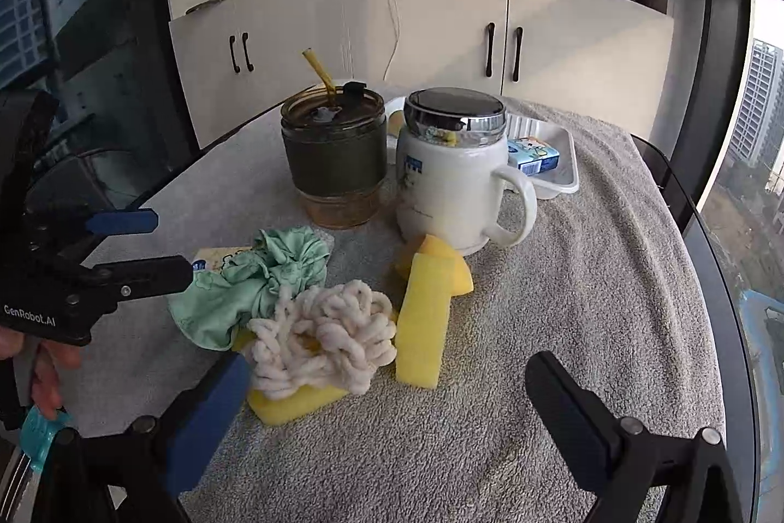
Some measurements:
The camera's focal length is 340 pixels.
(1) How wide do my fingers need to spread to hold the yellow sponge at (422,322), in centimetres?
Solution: 2.5 cm
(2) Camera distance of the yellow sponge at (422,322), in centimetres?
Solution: 16.4 cm
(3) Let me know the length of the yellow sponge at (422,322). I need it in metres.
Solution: 0.076 m
